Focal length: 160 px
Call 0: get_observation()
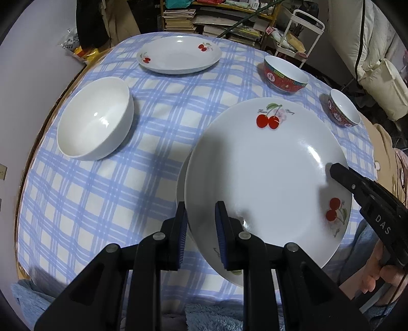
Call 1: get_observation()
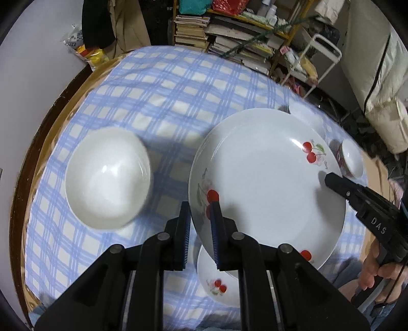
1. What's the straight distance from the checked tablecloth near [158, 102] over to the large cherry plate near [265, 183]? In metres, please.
about 0.236 m
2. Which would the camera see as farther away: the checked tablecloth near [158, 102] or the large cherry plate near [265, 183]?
the checked tablecloth
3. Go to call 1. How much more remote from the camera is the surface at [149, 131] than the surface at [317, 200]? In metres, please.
about 0.094 m
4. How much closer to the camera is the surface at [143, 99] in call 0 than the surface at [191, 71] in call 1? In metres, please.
0.077 m
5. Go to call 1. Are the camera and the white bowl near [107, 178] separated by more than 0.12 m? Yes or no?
yes
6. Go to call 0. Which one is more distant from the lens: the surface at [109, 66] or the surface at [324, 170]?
the surface at [109, 66]
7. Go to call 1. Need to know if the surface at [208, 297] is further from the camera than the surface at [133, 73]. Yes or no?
no
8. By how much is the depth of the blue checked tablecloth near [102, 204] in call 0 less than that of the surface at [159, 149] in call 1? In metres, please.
0.054 m
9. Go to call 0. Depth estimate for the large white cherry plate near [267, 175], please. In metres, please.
about 0.152 m
